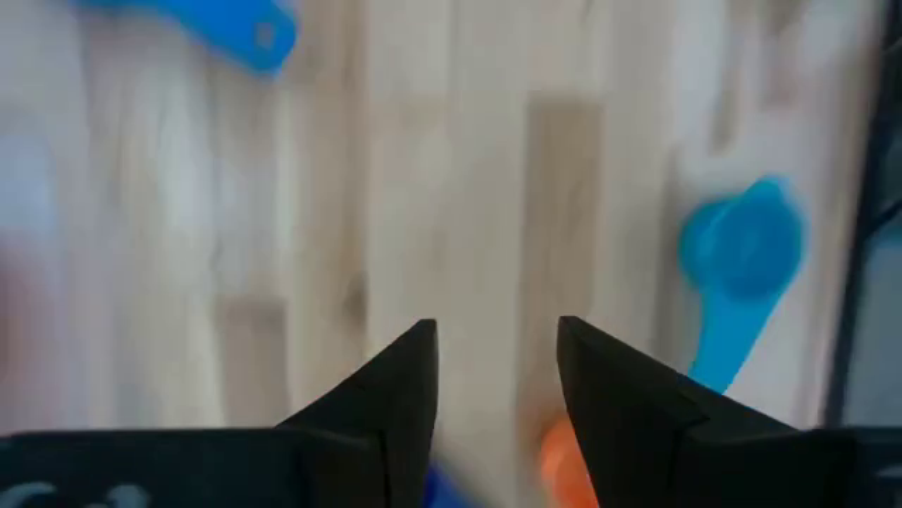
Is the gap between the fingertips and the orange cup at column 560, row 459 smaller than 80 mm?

Nope.

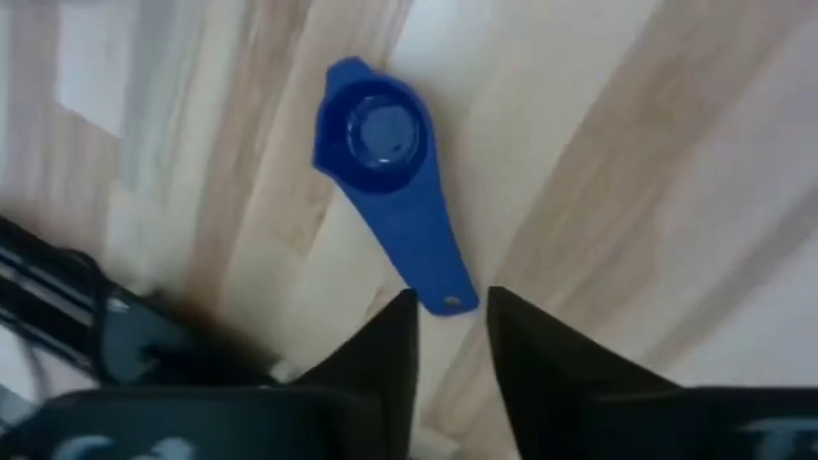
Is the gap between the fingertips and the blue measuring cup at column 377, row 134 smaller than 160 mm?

Yep.

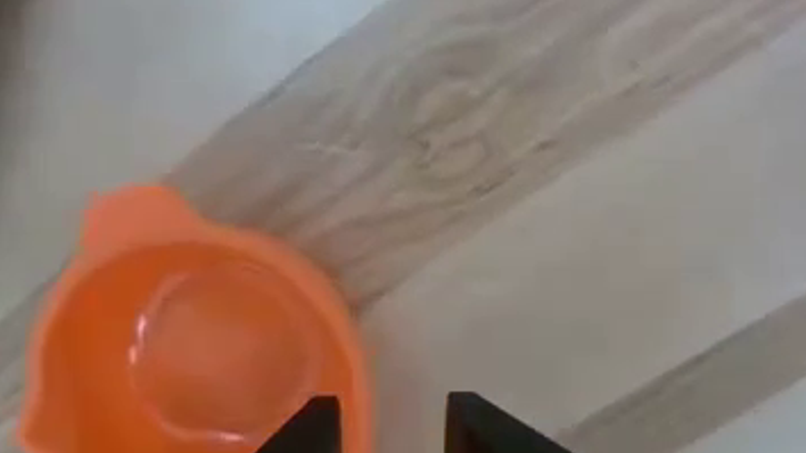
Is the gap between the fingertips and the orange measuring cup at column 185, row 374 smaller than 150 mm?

Yep.

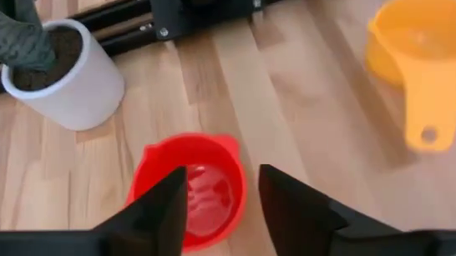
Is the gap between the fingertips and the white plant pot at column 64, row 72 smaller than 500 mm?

Yep.

